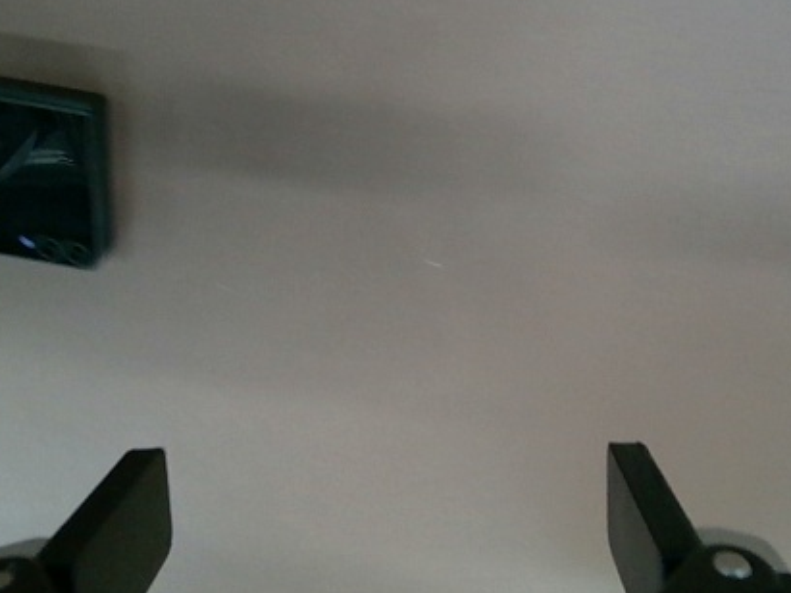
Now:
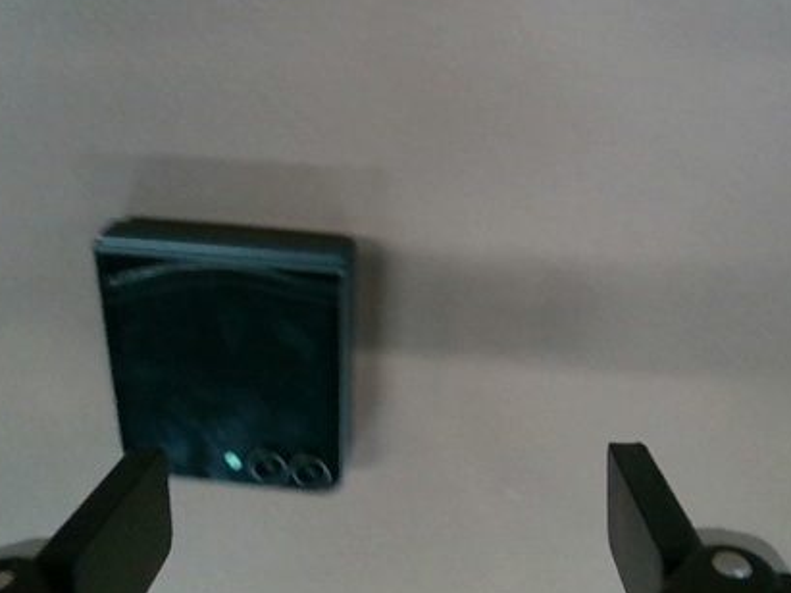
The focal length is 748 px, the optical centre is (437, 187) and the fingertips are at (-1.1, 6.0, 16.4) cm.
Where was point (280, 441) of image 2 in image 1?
[55, 230]
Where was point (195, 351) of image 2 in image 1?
out of view
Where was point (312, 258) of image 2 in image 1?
[67, 104]
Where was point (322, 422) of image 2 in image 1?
[84, 219]
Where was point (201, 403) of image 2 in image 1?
[4, 200]
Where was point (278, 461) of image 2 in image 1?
[54, 243]
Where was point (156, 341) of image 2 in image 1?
out of view
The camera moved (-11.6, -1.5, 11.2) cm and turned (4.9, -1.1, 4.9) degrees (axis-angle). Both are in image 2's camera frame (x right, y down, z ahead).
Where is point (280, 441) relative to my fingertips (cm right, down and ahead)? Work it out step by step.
In image 1: (55, 230)
Lens distortion: small
Without the rotation = (55, 230) rotated by (-4.9, 1.1, -4.9) degrees = (77, 326)
Shift in x = 77 − 280 = -203 px
Pixels from centre = 77 − 437 = -360 px
Depth = (focal length × move right − pixels from centre × move ahead) ÷ shift = (748 × (-11.6) − (-360) × 11.2) ÷ (-203) = (-8676.8 − (-4032)) ÷ (-203) = -4644.8 ÷ (-203) = 22.9 cm
Right of the camera = (x − centre x) × depth ÷ focal length = (280 − 437) × 22.9 ÷ 748 = -4.8 cm
Down from the camera = (y − centre y) × depth ÷ focal length = (441 − 187) × 22.9 ÷ 748 = 7.8 cm
From the fingertips = (right, down, depth) − fingertips = (-4.8, 7.8, 22.9) − (-1.1, 6.0, 16.4) = (-3.7, 1.8, 6.5) cm
Is that point where the fingertips would close? no
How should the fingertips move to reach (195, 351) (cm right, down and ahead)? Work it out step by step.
In image 1: out of view, so can't triangulate
Depth by eye ≈ 21.2 cm
Right of the camera = (x − centre x) × depth ÷ focal length = (195 − 437) × 21.2 ÷ 748 = -6.9 cm
Down from the camera = (y − centre y) × depth ÷ focal length = (351 − 187) × 21.2 ÷ 748 = 4.6 cm
From the fingertips = (right, down, depth) − fingertips = (-6.9, 4.6, 21.2) − (-1.1, 6.0, 16.4) = (-5.8, -1.4, 4.8) cm
Is that point where the fingertips would close? no
